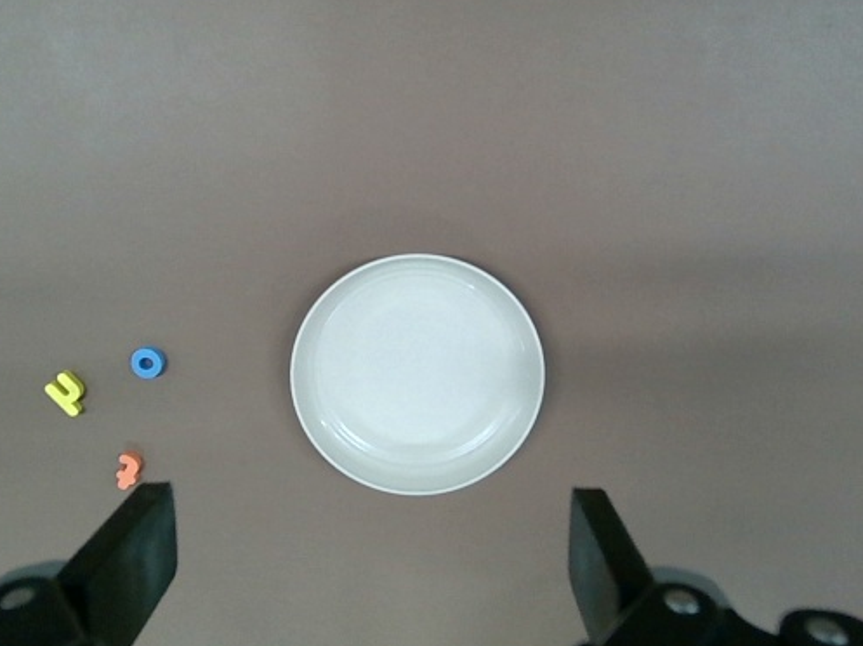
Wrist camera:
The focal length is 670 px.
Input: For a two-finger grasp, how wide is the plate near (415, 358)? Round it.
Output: I'd put it at 20cm.
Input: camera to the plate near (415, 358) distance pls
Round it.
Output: I'd estimate 54cm.
